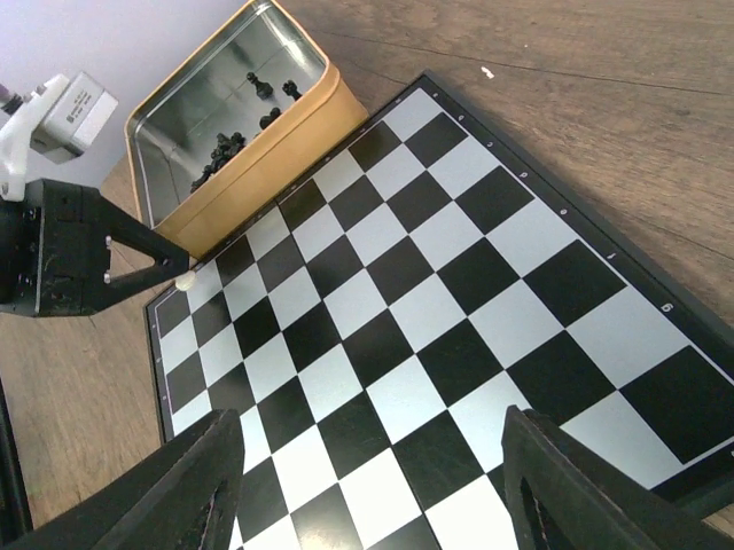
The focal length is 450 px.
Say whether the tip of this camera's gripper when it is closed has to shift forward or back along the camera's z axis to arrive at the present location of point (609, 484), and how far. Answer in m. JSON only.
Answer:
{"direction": "back", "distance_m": 0.033}

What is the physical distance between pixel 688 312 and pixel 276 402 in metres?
0.202

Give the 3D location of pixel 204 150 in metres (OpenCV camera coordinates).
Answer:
(-0.156, -0.121, 0.433)

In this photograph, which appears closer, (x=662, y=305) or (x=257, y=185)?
(x=662, y=305)

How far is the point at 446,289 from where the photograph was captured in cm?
23.0

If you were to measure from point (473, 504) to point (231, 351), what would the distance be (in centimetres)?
17.2

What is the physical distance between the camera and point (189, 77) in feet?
1.398

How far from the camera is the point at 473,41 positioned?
322mm

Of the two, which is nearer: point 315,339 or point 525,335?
point 525,335

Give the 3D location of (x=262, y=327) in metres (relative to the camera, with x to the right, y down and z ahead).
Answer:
(-0.065, 0.033, 0.282)

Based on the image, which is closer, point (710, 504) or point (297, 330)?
point (710, 504)

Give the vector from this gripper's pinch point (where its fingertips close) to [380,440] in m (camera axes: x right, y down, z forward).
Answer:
(0.006, 0.045, 0.119)

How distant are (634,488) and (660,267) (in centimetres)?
15.6

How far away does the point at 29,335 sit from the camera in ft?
1.513

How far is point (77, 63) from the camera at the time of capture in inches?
20.35

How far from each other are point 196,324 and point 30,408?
0.736 ft

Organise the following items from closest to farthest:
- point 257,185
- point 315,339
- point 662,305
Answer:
point 662,305
point 315,339
point 257,185

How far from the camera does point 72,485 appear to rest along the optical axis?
0.333 meters

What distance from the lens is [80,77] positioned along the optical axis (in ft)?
0.776

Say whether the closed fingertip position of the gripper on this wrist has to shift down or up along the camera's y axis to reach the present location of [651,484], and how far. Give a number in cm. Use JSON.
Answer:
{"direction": "down", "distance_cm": 4.1}

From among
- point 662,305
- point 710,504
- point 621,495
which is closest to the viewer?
point 621,495

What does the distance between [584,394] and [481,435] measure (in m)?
0.046

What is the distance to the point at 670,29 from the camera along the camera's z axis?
24.9 cm

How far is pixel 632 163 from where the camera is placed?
22.8cm

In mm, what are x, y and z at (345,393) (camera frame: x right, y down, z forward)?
(-10, 62, 233)

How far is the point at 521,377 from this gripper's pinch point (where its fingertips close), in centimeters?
12.0

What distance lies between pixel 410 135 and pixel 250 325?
0.160m
